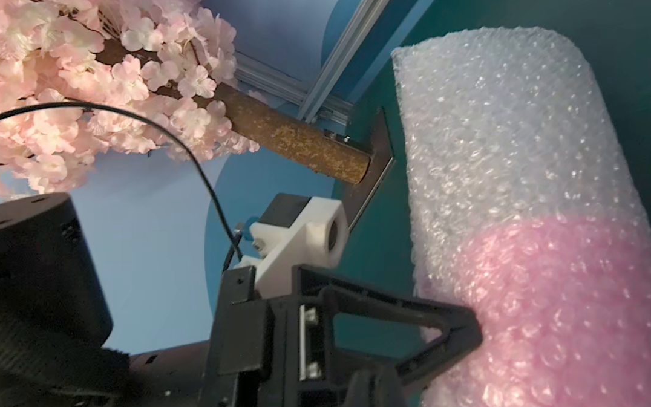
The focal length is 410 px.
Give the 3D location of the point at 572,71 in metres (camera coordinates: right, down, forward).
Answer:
(0.129, -0.064, 0.197)

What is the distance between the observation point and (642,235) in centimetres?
15.3

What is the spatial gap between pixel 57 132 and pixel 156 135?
0.10m

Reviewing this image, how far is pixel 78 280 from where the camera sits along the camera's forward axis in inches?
7.14

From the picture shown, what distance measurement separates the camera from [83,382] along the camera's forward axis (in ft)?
0.58

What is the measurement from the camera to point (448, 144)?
0.20 meters

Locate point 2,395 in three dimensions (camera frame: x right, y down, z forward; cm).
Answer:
(-12.3, 6.8, 17.5)

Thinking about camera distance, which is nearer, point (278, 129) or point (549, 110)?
point (549, 110)

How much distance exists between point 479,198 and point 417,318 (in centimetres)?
5.7

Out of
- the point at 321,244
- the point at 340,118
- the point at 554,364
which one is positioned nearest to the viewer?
the point at 554,364

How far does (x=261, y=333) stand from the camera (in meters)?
0.17

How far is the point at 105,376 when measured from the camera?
183 millimetres

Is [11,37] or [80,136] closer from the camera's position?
[11,37]

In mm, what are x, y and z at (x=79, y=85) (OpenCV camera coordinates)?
(-275, -127, 481)

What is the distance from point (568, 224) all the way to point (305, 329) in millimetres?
114

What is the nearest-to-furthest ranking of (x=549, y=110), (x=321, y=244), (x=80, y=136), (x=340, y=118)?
(x=549, y=110) → (x=321, y=244) → (x=80, y=136) → (x=340, y=118)

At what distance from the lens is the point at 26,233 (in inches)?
6.53

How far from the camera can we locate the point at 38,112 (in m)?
0.48

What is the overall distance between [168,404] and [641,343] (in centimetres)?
18.0

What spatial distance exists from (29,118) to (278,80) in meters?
0.44

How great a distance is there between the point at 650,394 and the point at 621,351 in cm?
1.3

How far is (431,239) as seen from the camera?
0.638 feet
